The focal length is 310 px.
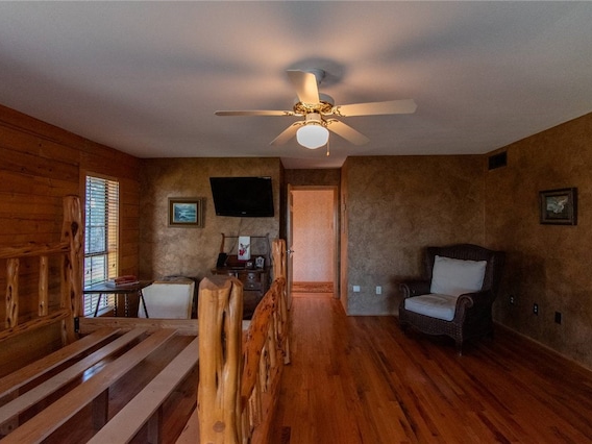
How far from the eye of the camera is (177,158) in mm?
4781

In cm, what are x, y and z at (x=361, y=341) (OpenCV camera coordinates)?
(76, 140, 366)

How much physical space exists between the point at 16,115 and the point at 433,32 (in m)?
3.36

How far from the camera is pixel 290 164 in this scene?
5.30 m

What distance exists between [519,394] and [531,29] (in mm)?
2616

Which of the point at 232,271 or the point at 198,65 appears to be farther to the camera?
the point at 232,271

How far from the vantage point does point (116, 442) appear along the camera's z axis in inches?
52.2

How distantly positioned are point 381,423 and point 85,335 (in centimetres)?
251

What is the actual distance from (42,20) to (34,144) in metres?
1.91

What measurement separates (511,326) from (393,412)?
8.78ft

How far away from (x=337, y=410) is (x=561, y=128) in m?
3.46

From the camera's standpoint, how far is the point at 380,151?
14.4 feet

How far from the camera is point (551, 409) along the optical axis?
2.33 m

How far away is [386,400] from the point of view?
8.02 ft

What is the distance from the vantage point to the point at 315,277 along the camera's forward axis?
23.9 feet

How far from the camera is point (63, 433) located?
209cm

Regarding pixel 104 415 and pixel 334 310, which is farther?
pixel 334 310

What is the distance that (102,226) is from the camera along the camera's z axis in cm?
395

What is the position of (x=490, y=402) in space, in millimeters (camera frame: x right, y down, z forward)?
(1496, 1392, 2410)

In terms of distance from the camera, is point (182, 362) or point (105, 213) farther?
point (105, 213)

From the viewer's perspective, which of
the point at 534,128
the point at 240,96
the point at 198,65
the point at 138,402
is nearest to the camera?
the point at 138,402

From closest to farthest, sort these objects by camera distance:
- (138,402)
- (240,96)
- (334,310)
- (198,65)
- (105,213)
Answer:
(138,402)
(198,65)
(240,96)
(105,213)
(334,310)

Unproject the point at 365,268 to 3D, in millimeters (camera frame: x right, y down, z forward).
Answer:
(1032, 690, 4660)
